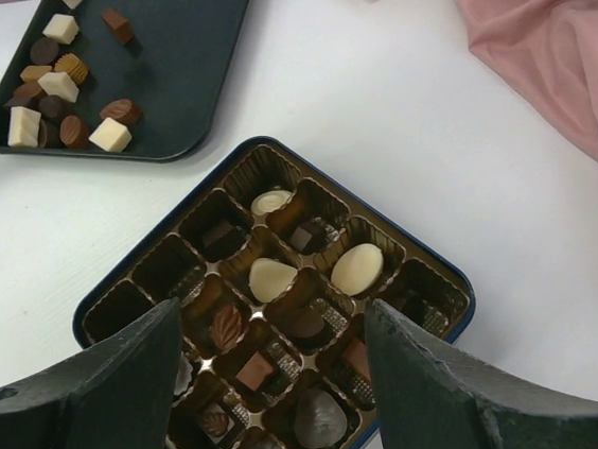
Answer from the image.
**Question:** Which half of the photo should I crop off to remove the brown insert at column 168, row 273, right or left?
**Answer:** Left.

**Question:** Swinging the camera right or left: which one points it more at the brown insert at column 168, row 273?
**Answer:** Left.

